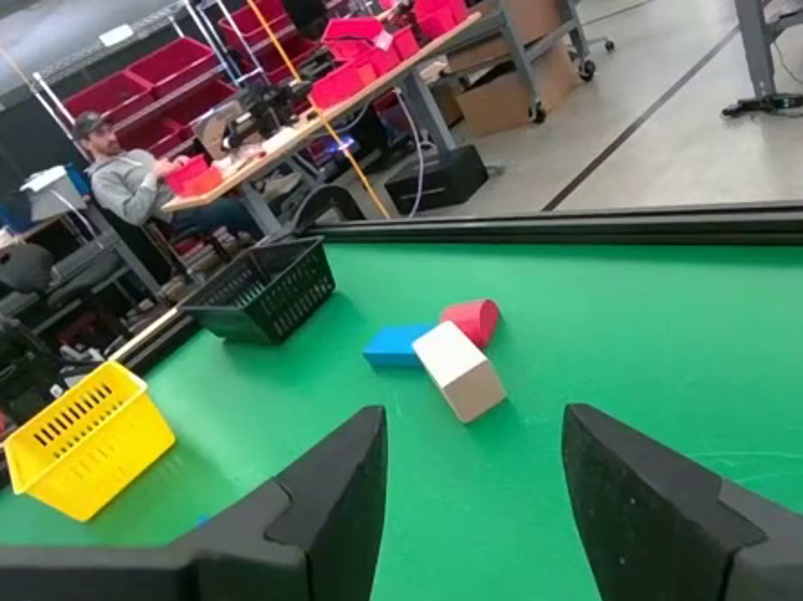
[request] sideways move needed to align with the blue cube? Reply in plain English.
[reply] The side-to-side move that centers the gripper on the blue cube is 29 mm left.
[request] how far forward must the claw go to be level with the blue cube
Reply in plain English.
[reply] The remaining forward travel before the fingers are even with the blue cube is 288 mm.
